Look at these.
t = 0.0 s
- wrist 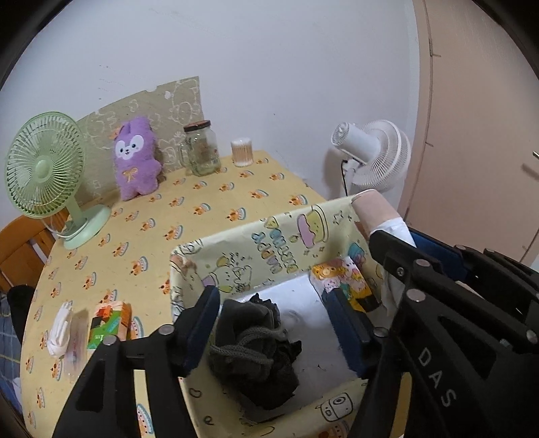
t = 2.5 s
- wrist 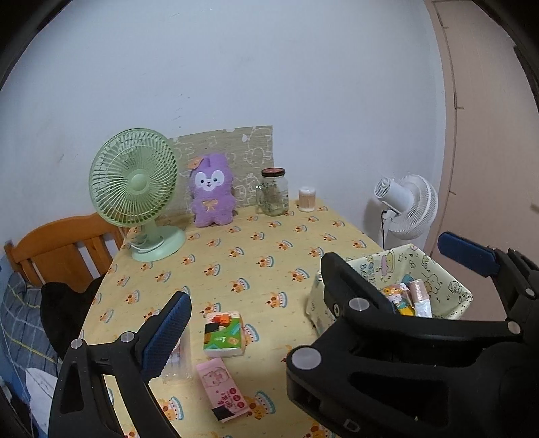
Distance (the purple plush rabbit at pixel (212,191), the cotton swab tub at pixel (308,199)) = 11.5 inches
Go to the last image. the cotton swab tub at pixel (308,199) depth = 25.3 inches
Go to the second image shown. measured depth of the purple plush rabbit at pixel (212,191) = 22.4 inches
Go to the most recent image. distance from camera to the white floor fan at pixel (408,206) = 27.1 inches
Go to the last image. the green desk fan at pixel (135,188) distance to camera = 13.4 inches
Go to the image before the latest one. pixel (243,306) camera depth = 5.0 inches
